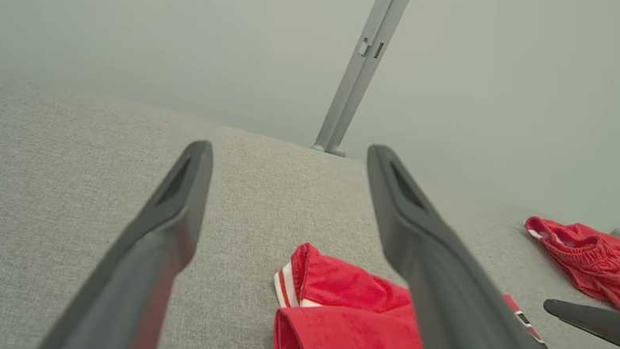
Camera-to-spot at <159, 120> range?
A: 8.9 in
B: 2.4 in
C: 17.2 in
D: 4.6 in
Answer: C
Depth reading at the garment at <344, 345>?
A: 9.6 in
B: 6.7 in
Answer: A
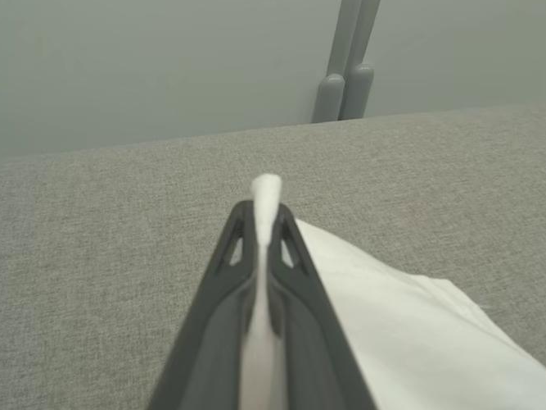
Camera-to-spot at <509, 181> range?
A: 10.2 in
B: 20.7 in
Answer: A
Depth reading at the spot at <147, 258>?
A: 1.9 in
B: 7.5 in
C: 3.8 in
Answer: B
